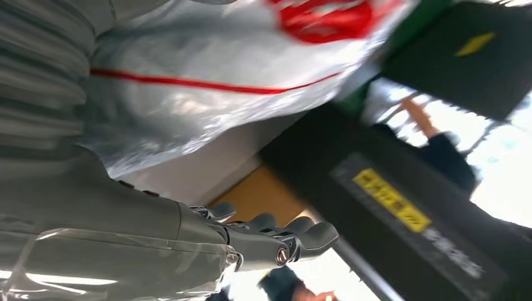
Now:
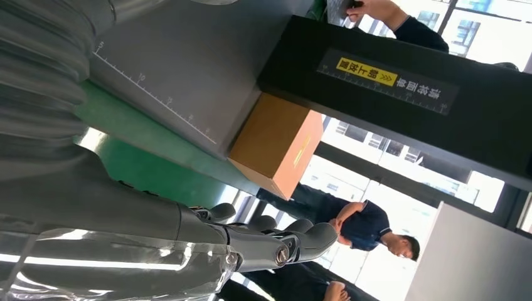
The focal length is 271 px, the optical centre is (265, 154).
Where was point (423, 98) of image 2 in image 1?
[455, 270]
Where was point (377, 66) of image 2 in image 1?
[408, 199]
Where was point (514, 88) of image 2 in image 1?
out of view
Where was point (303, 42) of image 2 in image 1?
[328, 132]
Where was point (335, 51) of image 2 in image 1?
[360, 159]
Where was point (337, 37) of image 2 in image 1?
[368, 142]
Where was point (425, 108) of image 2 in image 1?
[453, 284]
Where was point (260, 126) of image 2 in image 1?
[241, 206]
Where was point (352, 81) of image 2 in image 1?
[366, 204]
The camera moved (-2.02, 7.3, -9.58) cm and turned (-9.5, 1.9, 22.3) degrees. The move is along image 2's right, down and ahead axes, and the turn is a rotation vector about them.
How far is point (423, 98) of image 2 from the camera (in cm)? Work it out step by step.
Match in image 1: (455, 270)
Lens distortion: small
Corrected for the turn = (455, 270) rotated by (9.5, -1.9, -22.3) degrees = (456, 146)
Disparity in y = 146 - 98 = 48 px
Pixels from centre = 146 - 154 = -8 px
Depth = (focal length * move down - pixels from centre * move ahead) / disparity = (271 * 7.3 - (-8) * (-9.58)) / 48 = (1978.3 - 76.64) / 48 = 1901.66 / 48 = 39.6 cm
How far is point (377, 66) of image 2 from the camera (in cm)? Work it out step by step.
Match in image 1: (408, 199)
Lens distortion: small
Corrected for the turn = (408, 199) rotated by (9.5, -1.9, -22.3) degrees = (395, 100)
Disparity in y = 100 - 66 = 34 px
Pixels from centre = 100 - 154 = -54 px
Depth = (focal length * move down - pixels from centre * move ahead) / disparity = (271 * 7.3 - (-54) * (-9.58)) / 34 = (1978.3 - 517.32) / 34 = 1460.98 / 34 = 43.0 cm
